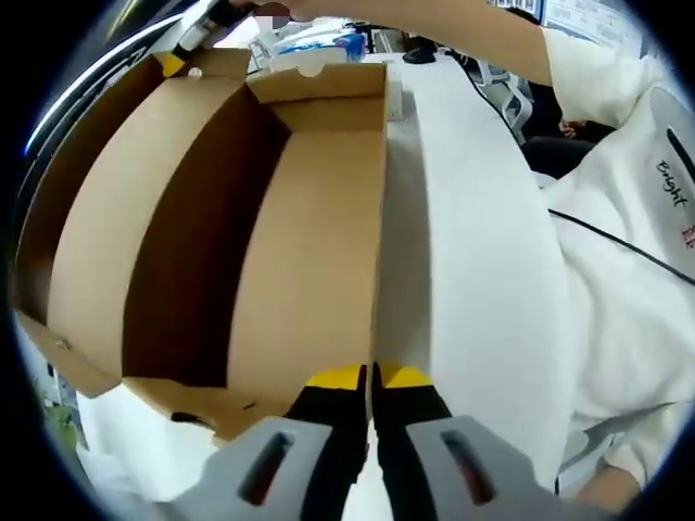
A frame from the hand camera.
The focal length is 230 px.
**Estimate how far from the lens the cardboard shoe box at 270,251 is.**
about 0.196 m

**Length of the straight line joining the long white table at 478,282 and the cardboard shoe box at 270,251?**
about 0.179 m

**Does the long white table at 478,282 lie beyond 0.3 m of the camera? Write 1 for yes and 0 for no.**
0

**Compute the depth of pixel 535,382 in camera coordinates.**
about 0.122 m

